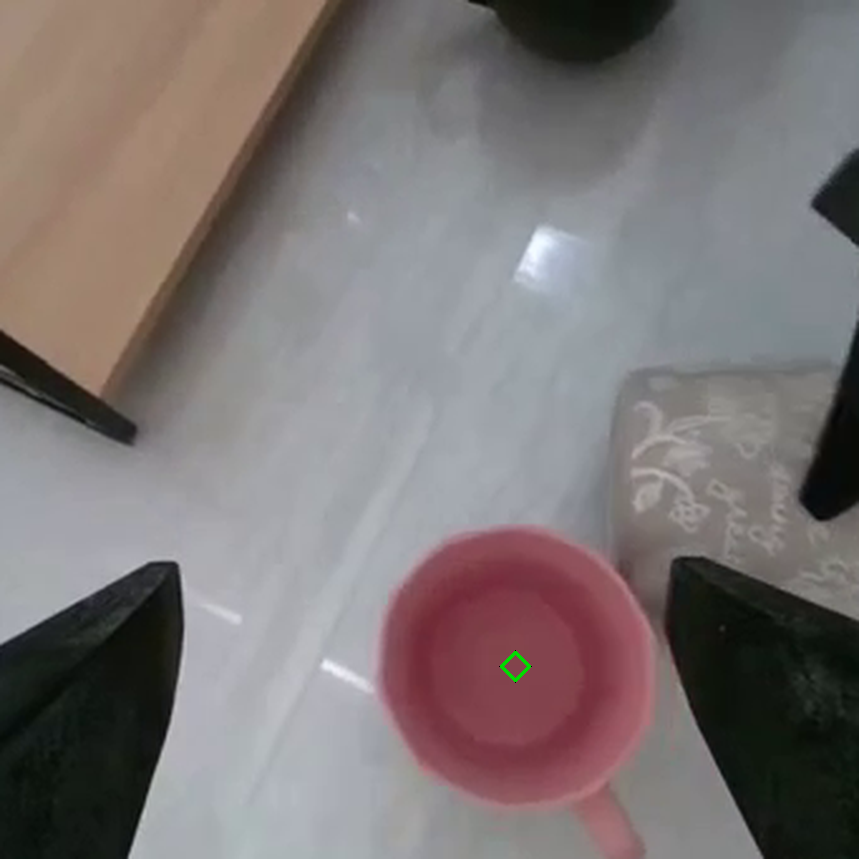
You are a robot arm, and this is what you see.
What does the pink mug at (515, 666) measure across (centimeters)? About 8.9 centimetres.
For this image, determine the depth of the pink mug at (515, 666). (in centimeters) About 30.9 centimetres.
